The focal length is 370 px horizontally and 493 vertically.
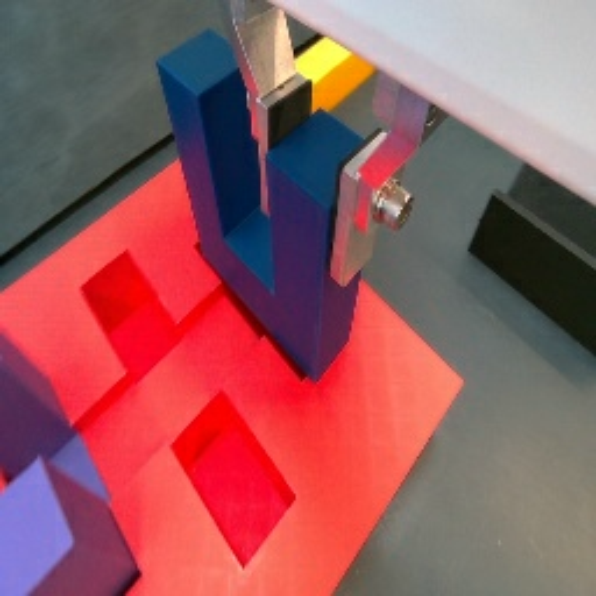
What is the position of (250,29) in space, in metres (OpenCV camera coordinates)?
(-0.013, -0.066, 0.116)

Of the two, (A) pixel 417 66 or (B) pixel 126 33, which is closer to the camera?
(A) pixel 417 66

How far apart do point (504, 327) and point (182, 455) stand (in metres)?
0.239

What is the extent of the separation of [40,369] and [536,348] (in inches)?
13.02

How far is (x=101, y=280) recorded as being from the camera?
0.241 meters

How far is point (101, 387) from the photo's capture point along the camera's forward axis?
0.203 meters

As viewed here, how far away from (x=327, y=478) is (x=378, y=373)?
5.2cm

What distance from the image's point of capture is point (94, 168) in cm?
33.9

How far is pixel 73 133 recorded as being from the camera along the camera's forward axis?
1.077ft

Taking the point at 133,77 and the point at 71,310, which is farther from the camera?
the point at 133,77

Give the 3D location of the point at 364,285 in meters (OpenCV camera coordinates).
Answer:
(0.046, -0.007, 0.229)

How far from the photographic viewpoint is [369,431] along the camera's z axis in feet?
0.621

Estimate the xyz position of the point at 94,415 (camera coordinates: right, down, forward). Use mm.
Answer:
(-110, 48, 203)

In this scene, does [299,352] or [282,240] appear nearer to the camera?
[282,240]

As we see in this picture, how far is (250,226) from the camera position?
207mm

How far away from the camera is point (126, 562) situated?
0.156m

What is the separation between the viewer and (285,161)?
0.130 meters

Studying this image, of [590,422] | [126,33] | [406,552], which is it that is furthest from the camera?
[126,33]

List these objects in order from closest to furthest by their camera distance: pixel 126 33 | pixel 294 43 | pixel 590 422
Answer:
pixel 590 422 → pixel 126 33 → pixel 294 43

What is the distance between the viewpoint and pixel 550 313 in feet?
0.900

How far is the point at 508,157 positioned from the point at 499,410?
21.0cm

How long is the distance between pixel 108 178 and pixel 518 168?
39.9 centimetres

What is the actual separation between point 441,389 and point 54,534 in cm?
17.9
